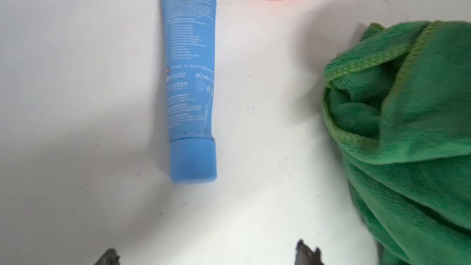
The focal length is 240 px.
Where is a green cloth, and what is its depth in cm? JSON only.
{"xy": [440, 151], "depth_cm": 11.5}
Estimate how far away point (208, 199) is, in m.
0.16
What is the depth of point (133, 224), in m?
0.15
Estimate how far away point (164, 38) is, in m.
0.18
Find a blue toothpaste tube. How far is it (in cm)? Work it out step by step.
Location: (189, 75)
Edge pixels: (166, 81), (213, 81)
Apparent size = 213 - 166 = 47 px
True size ≈ 3.1 cm
Distance from the camera = focal length * true size / apparent size = 240 * 3.1 / 47 = 15.8 cm
